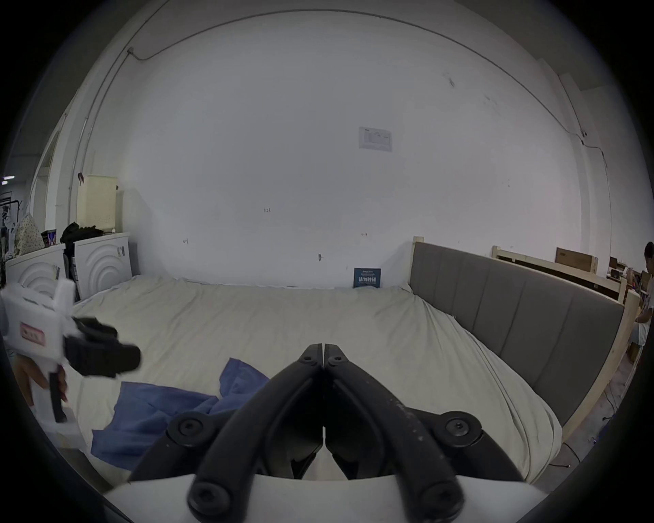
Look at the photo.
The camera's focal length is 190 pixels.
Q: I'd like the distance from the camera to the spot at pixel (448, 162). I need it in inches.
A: Roughly 43.9 inches.
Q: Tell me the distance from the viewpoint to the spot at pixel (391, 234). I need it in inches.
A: Roughly 47.5 inches.
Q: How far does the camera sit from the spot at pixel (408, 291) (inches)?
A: Roughly 42.8 inches.
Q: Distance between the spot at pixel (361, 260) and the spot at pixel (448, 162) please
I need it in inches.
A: Roughly 38.9 inches.
